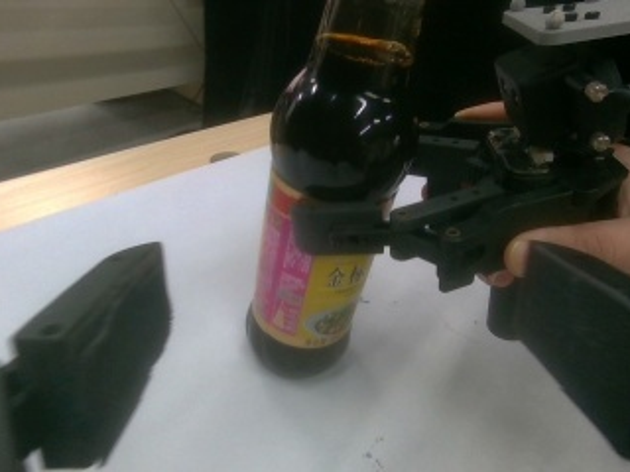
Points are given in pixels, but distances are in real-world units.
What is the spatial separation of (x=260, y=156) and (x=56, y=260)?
0.795 feet

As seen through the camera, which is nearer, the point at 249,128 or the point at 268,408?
the point at 268,408

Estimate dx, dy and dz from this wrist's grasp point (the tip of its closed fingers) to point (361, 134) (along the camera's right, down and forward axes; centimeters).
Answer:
(1.2, -4.7, 5.1)

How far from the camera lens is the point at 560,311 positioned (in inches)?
3.25

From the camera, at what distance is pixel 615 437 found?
0.070 m

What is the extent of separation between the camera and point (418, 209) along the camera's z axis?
0.168m

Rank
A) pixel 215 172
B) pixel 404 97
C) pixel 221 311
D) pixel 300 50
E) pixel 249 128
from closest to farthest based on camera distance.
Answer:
pixel 404 97 → pixel 221 311 → pixel 215 172 → pixel 249 128 → pixel 300 50

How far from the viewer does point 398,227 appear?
0.164 meters

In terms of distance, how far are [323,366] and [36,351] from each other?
0.211m

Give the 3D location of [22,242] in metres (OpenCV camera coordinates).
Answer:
(-0.218, 0.005, 0.309)

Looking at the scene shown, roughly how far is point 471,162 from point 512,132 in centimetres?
2.1

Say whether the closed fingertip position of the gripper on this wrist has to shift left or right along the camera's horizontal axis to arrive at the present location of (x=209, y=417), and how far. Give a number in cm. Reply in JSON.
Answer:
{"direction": "left", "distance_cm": 6.4}

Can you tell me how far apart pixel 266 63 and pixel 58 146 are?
0.929 meters

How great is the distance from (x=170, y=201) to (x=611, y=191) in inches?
12.79

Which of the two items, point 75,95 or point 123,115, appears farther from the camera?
point 123,115

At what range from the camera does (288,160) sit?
177 mm

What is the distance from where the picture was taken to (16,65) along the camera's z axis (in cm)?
124.8

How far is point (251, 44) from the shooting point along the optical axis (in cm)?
140.3

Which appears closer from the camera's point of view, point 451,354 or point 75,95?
point 451,354

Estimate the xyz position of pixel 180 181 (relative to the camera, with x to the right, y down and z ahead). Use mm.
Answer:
(-131, -52, 409)

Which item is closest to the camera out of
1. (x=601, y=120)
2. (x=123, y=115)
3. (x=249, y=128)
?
(x=601, y=120)

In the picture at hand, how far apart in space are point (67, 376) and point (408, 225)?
12.8 centimetres

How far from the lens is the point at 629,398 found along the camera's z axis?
0.221 ft

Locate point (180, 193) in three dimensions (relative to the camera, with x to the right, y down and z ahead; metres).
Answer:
(-0.126, -0.039, 0.394)

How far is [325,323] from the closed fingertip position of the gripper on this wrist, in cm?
12.1

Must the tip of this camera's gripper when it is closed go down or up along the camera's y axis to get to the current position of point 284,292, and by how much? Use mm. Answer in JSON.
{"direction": "down", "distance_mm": 21}

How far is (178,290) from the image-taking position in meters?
0.303
